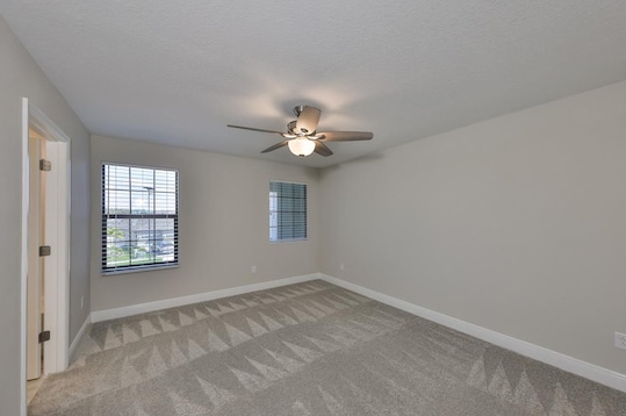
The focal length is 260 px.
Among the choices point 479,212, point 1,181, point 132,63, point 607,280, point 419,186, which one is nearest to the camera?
point 1,181

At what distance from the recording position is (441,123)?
2927 millimetres

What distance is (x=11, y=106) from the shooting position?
57.3 inches

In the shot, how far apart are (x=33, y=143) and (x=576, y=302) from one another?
475cm

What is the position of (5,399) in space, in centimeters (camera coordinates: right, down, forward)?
(-163, 102, 143)

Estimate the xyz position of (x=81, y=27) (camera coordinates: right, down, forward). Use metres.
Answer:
(-1.25, -0.98, 1.44)

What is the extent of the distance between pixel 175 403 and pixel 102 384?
0.74m

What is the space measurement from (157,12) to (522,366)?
12.2 ft

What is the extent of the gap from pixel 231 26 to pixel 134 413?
2.55 metres

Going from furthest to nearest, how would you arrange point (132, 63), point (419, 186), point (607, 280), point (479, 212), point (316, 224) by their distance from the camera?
point (316, 224) → point (419, 186) → point (479, 212) → point (607, 280) → point (132, 63)

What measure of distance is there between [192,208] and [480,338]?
4130mm

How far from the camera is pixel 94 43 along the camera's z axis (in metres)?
1.57

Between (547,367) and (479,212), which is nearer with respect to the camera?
(547,367)

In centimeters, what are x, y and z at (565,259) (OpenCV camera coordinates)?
(225, 46, 232)

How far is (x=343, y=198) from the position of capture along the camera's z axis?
488 cm

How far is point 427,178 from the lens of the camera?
136 inches

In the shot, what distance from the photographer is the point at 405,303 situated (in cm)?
371

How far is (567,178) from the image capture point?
230cm

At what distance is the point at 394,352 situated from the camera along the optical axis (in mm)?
2613

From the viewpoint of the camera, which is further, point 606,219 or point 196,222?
point 196,222

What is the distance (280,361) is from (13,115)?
2566 mm

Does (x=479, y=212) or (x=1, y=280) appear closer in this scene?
(x=1, y=280)

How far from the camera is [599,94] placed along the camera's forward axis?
2122 mm
